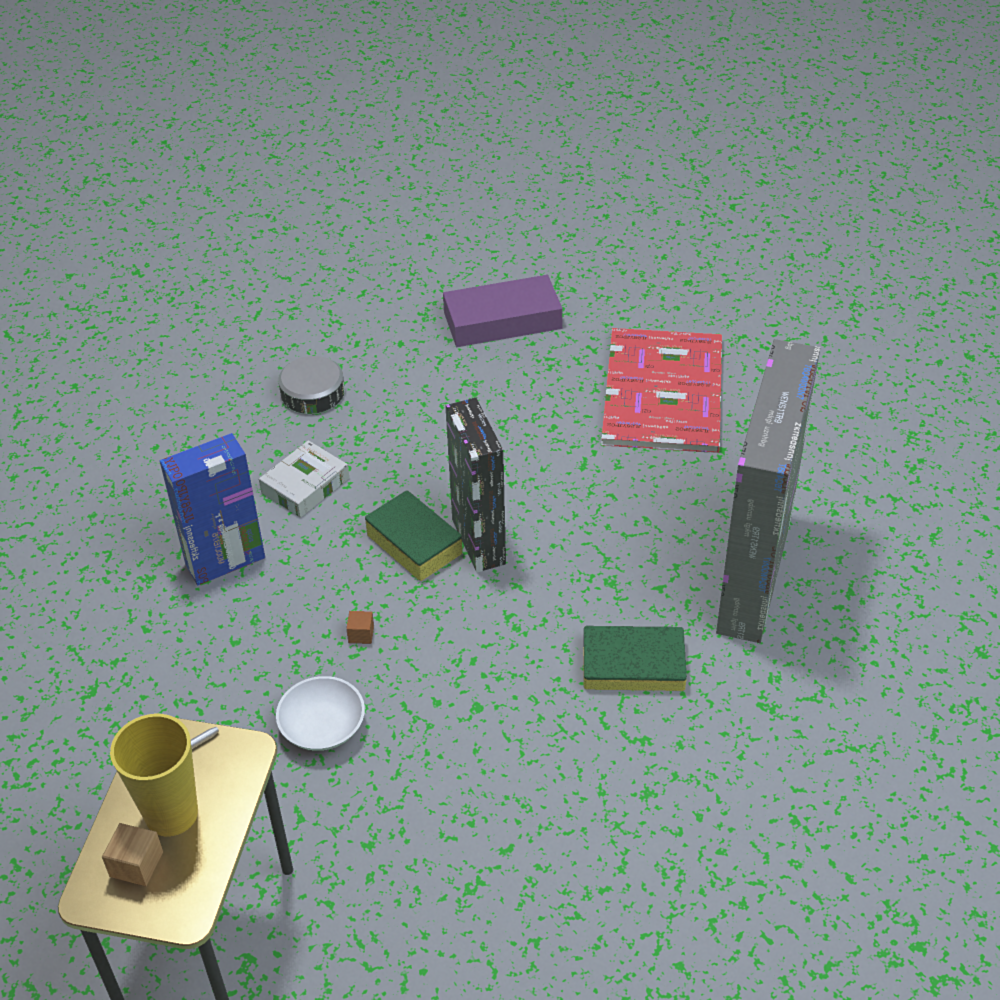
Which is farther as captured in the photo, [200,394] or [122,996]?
[200,394]

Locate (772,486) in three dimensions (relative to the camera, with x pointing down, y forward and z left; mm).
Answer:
(-14, 1582, -278)

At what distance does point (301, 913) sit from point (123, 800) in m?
0.25

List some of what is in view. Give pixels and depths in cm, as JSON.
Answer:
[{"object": "sponge", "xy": [634, 658], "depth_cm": 171.9}, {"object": "cup", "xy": [153, 756], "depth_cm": 135.4}]

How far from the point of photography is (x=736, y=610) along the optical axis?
68.24 inches

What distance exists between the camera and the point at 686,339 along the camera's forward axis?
83.08 inches

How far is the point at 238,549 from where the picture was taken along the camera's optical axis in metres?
1.83

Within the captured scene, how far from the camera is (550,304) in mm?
2129

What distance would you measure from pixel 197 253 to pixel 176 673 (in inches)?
30.66

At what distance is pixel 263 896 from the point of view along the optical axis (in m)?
1.55

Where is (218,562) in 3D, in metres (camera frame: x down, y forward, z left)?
(0.074, 1.829, 0.332)

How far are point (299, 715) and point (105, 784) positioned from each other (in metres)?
0.22

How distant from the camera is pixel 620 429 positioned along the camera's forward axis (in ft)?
6.53

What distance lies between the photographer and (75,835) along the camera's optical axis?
1605 millimetres

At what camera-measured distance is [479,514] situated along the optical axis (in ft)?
5.82

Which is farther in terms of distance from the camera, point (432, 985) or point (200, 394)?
point (200, 394)

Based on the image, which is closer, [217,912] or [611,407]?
[217,912]

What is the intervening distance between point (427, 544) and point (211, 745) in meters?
0.47
